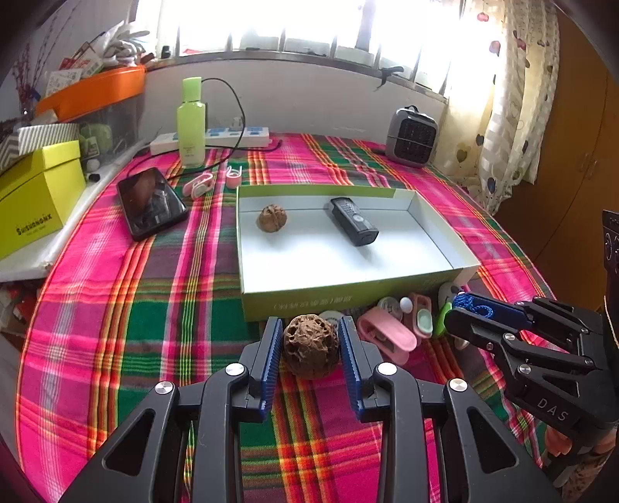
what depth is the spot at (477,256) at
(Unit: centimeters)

28.1 cm or so.

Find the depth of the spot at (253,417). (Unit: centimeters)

That's 6.5 cm.

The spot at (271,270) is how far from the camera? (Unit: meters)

Roughly 0.208 m.

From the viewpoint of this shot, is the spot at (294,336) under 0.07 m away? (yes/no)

no

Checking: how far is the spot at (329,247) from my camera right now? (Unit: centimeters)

It's roughly 24.1 cm from the lens.

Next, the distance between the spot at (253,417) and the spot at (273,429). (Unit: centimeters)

7.7 cm

